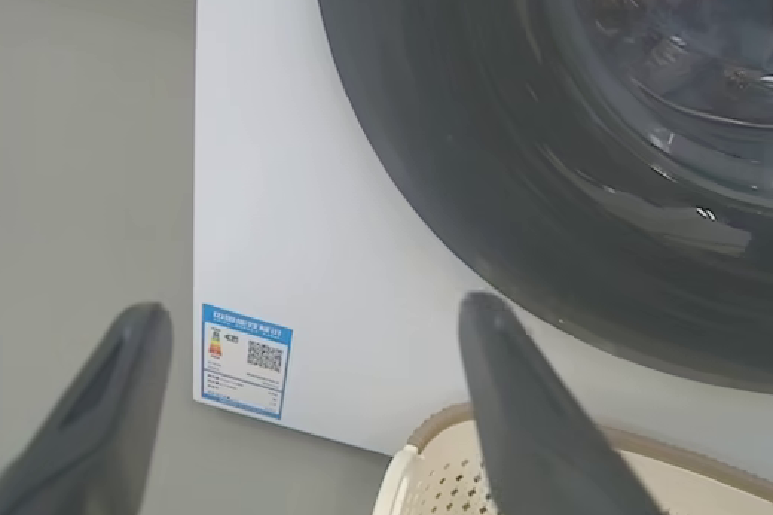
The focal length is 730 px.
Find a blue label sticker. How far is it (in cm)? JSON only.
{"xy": [247, 343], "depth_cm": 49.7}
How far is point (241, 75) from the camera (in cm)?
37.9
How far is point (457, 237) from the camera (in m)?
0.362
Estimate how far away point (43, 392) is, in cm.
56.6
